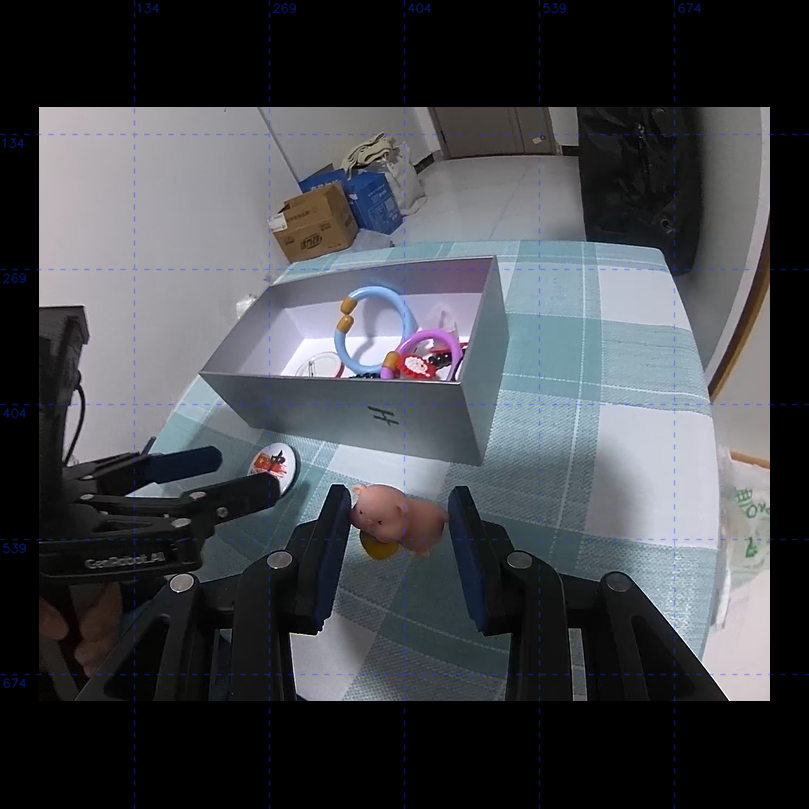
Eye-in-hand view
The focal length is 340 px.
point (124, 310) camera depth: 72.3 centimetres
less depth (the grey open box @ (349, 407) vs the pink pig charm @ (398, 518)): the pink pig charm
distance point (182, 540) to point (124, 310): 104.6 centimetres
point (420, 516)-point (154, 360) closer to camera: point (420, 516)
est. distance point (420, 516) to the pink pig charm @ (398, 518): 0.9 centimetres
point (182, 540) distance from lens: 9.3 centimetres
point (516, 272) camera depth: 26.0 centimetres
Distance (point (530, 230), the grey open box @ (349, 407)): 125.3 centimetres
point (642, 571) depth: 10.6 centimetres
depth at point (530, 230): 109.4 centimetres
